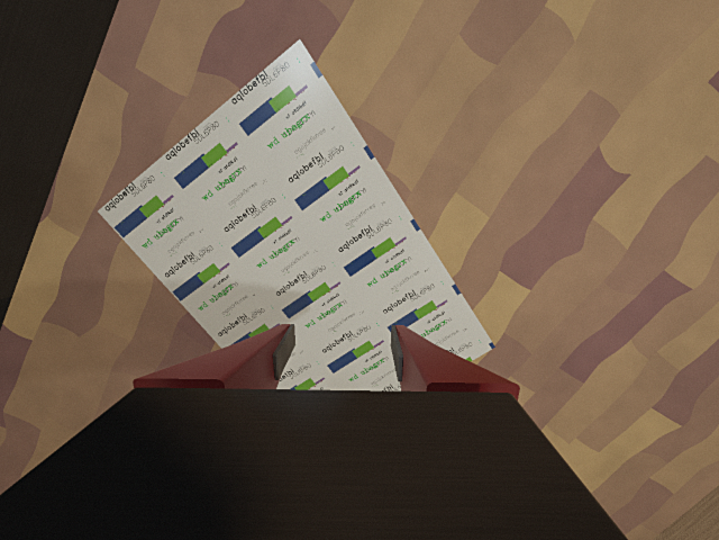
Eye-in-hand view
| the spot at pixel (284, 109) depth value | 19.0 cm |
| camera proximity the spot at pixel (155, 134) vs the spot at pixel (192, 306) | The spot at pixel (155, 134) |
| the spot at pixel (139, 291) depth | 22.2 cm |
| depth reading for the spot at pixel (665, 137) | 19.6 cm |
